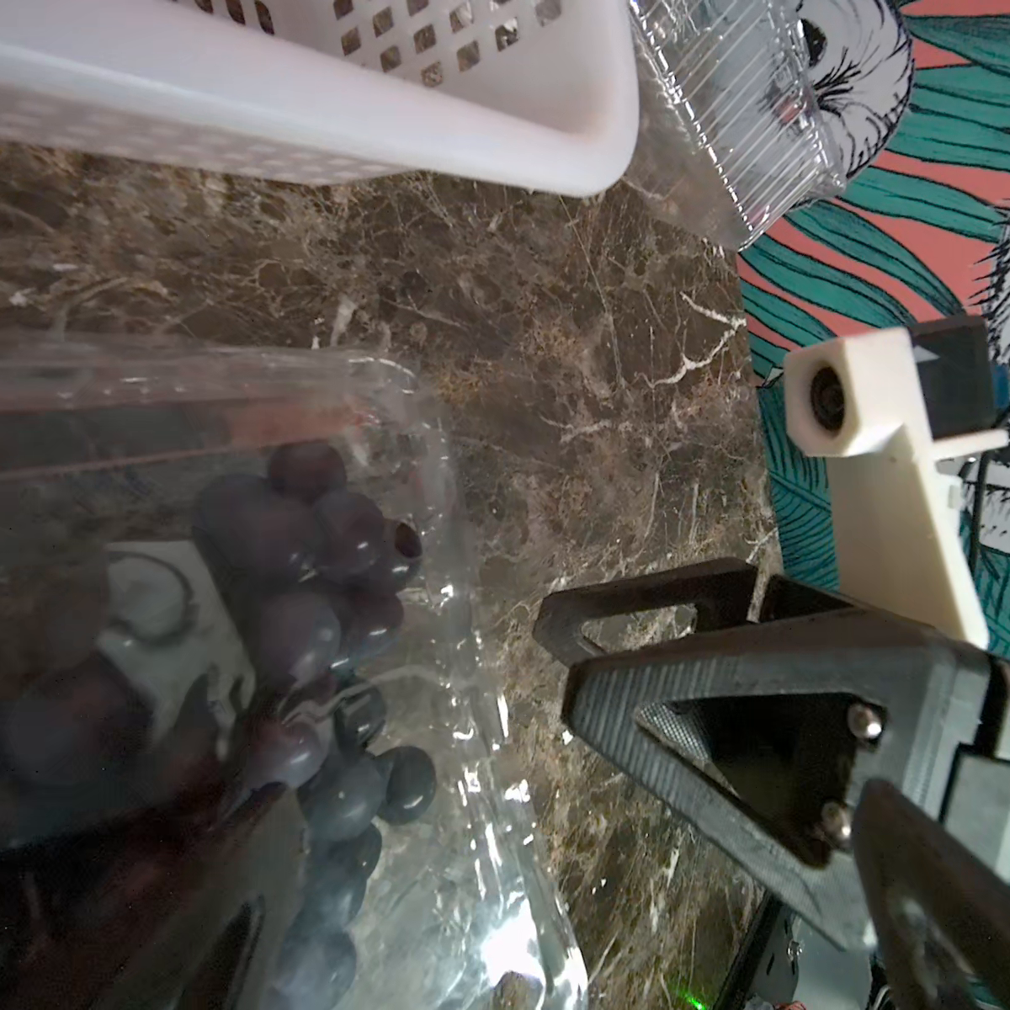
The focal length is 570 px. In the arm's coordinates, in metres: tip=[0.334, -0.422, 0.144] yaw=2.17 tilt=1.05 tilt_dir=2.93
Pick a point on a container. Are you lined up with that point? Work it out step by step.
Container: pixel (48, 566)
Spot straight below the gripper: (250, 714)
Gap right in the image ≈ -0.051 m
Gap up in the image ≈ 0.041 m
Image right, in the arm's axes = (cos(yaw), sin(yaw)) = (cos(2.17), sin(2.17)) = (-0.564, 0.826)
Image up, in the arm's axes = (-sin(yaw), cos(yaw)) = (-0.826, -0.564)
Move = gap right × image right + gap up × image up = -0.051 × (-0.564, 0.826) + 0.041 × (-0.826, -0.564) = (-0.005, -0.065) m
New position = tip + move = (0.334, -0.422) + (-0.005, -0.065) = (0.329, -0.487) m
Distance to move = √((-0.005)² + (-0.065)²) = 0.065 m
Lined up (within 0.02 m)? 0.065 ≥ 0.02, so no
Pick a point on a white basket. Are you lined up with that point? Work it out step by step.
White basket: pixel (317, 93)
Spot straight below the gripper: (250, 714)
Gap right in the image ≈ -0.044 m (measured parallel to the ground, though from here the point appears right of the landing spot)
Gap up in the image ≈ 0.105 m
Image right, in the arm's axes = (cos(yaw), sin(yaw)) = (cos(2.17), sin(2.17)) = (-0.564, 0.826)
Image up, in the arm's axes = (-sin(yaw), cos(yaw)) = (-0.826, -0.564)
Move = gap right × image right + gap up × image up = -0.044 × (-0.564, 0.826) + 0.105 × (-0.826, -0.564) = (-0.062, -0.096) m
New position = tip + move = (0.334, -0.422) + (-0.062, -0.096) = (0.272, -0.518) m
Distance to move = √((-0.062)² + (-0.096)²) = 0.114 m
Lined up (within 0.02 m)? 0.114 ≥ 0.02, so no
